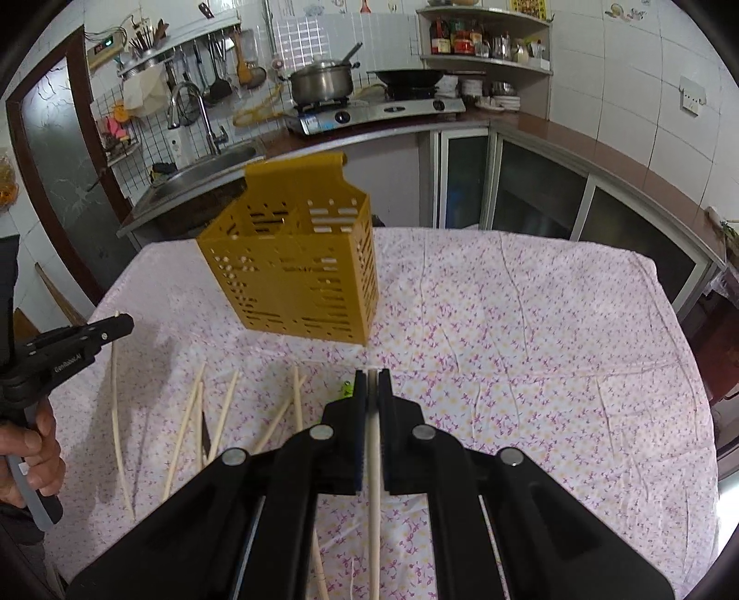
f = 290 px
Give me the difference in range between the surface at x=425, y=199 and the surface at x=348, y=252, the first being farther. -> 100.1 centimeters.
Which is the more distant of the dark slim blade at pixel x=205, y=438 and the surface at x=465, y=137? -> The surface at x=465, y=137.
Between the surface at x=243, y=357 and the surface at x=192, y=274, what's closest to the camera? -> The surface at x=243, y=357.
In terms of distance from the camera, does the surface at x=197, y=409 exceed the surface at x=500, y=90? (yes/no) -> No.
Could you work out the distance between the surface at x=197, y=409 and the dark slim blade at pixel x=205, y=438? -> 3.6 centimeters.
